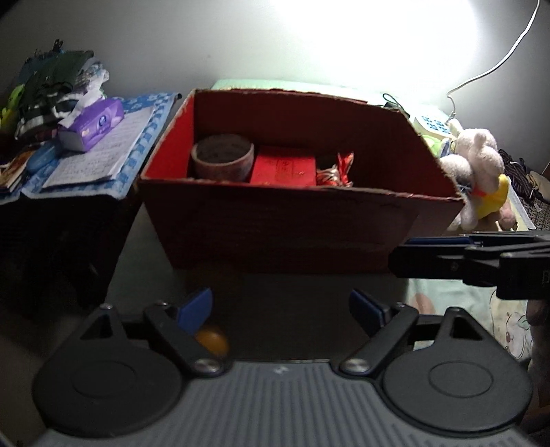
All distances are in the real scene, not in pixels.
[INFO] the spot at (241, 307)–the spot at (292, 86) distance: 64.8 centimeters
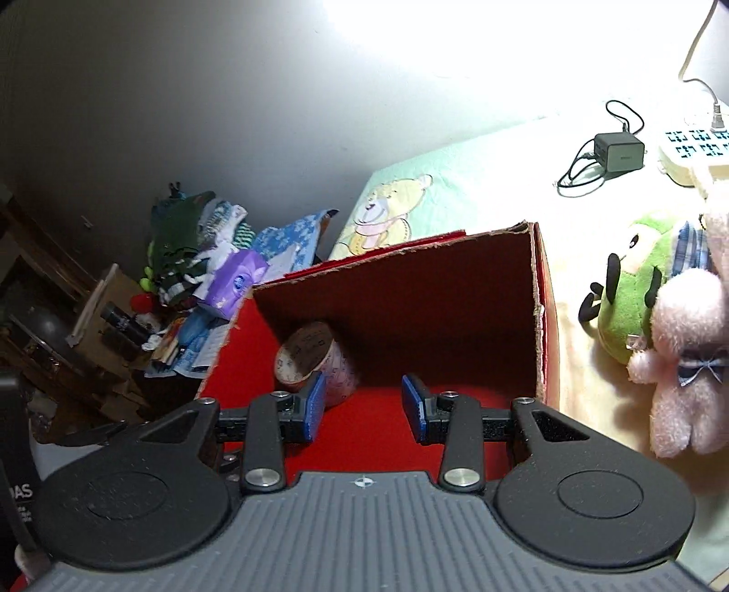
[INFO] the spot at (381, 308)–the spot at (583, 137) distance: 43.5 centimeters
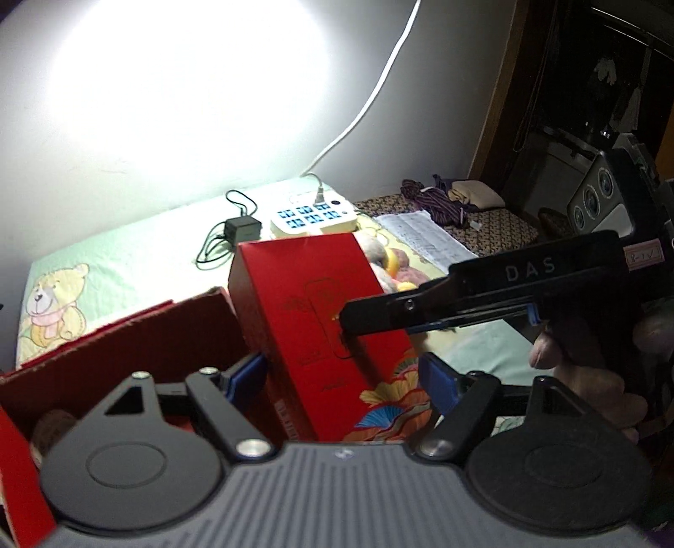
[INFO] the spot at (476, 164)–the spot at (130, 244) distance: 155.0 centimeters
